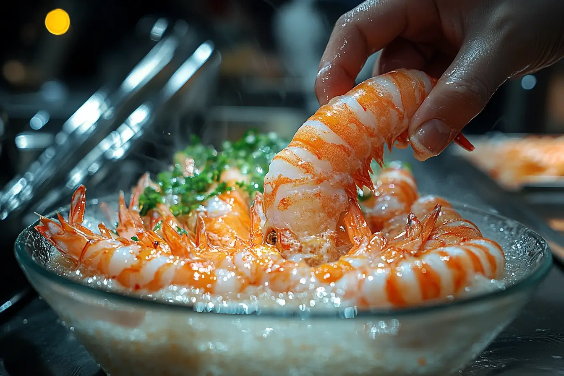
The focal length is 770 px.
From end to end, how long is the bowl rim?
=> It measures roughly 0.202 m.
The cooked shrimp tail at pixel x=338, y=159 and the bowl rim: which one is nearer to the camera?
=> Pretty sure it's the bowl rim.
